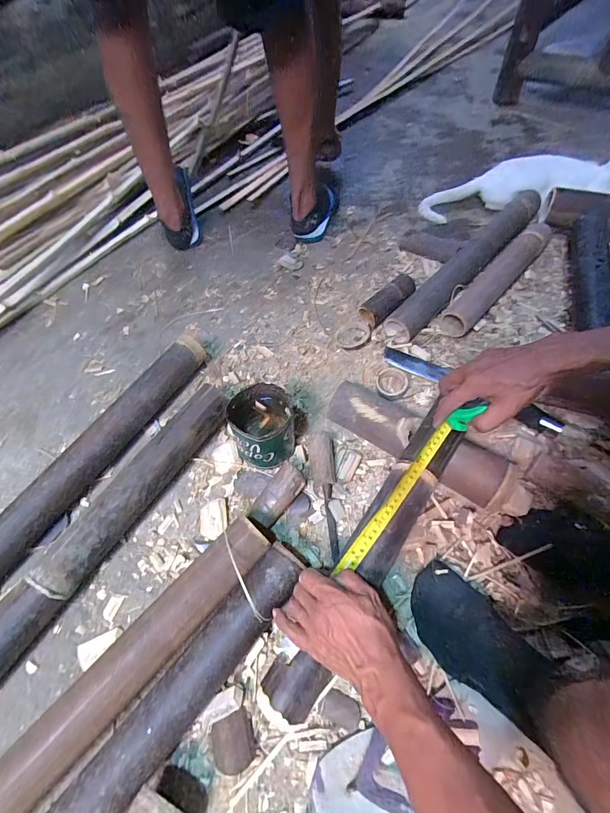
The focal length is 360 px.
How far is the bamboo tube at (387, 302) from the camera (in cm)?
77.8
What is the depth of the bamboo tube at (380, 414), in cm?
63.8
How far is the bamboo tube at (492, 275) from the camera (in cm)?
78.9
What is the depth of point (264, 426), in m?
0.556
